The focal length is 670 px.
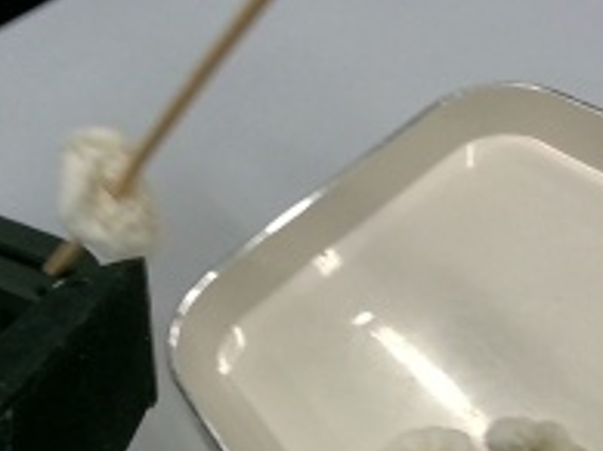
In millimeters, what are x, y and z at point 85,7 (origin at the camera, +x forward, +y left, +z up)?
(446, 137, 139)

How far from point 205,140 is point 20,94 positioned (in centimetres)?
15.2

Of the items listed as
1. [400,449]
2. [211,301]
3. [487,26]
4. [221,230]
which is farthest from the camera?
[487,26]

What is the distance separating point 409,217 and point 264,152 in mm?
80

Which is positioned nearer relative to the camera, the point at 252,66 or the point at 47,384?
the point at 47,384

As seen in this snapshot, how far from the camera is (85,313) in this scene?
0.080 metres

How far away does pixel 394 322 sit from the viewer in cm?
19.8

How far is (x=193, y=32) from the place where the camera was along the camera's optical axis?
0.375 m

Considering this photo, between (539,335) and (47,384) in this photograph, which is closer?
(47,384)

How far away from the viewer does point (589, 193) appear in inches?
8.07

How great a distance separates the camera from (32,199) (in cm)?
31.5

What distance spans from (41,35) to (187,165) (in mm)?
207

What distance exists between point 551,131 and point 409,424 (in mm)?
111

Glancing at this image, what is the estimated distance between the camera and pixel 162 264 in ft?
0.837

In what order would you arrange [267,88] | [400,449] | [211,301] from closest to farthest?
[400,449] < [211,301] < [267,88]

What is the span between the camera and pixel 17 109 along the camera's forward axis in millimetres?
380

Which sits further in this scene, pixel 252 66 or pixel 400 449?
pixel 252 66

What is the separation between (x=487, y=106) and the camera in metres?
0.231

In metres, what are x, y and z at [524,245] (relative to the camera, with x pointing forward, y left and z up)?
(0.200, -0.068, -0.006)

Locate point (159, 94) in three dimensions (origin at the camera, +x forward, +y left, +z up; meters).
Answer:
(0.340, 0.069, 0.065)

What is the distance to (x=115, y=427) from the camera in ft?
0.276

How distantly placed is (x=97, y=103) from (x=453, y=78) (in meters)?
0.185

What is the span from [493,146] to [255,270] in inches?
3.70
